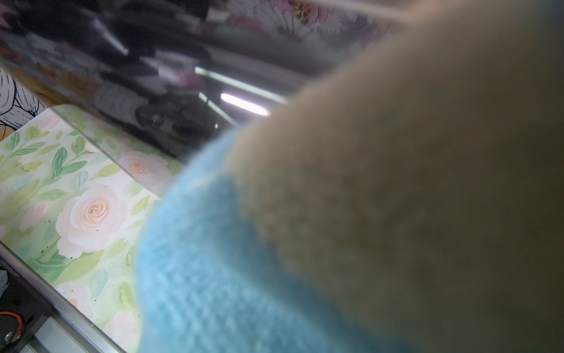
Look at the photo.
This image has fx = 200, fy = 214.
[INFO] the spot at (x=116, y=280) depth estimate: 27 centimeters
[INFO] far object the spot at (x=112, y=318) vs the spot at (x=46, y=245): the spot at (x=46, y=245)
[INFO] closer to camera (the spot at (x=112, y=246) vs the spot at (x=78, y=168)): the spot at (x=112, y=246)
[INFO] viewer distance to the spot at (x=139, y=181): 34 centimeters
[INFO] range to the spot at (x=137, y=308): 25 centimeters
